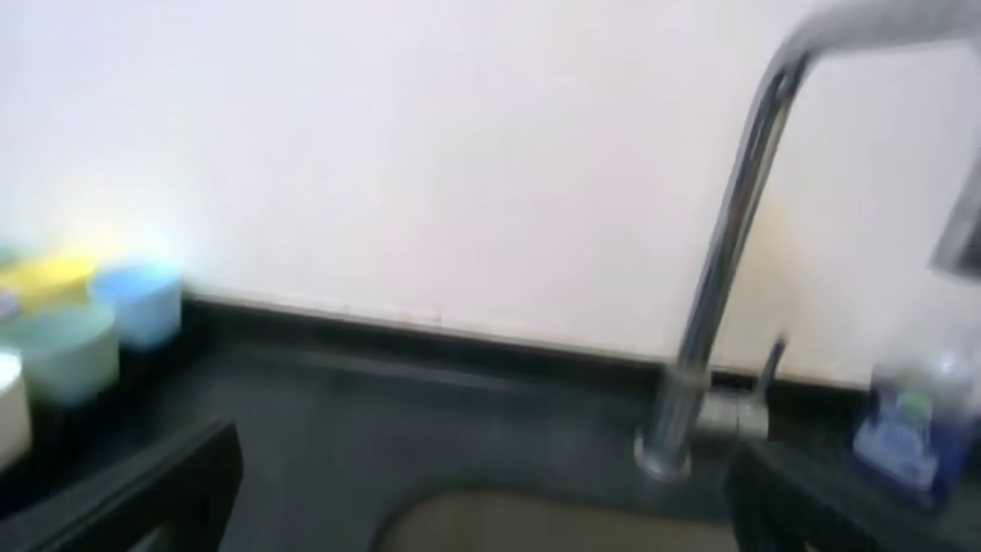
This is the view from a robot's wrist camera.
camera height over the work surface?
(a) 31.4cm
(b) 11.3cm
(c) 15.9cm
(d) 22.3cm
a

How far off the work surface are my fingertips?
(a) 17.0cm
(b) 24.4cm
b

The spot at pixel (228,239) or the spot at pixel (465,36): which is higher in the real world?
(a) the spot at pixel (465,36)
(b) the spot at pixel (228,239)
a

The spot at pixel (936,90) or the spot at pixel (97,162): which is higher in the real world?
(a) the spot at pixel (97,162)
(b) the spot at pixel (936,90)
b

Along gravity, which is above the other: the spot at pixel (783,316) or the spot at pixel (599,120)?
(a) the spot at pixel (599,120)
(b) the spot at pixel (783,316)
a

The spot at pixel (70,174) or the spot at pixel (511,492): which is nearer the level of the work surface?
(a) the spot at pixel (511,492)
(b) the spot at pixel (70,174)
a

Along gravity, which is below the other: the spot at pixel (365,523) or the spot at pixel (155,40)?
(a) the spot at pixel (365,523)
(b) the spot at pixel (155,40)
a

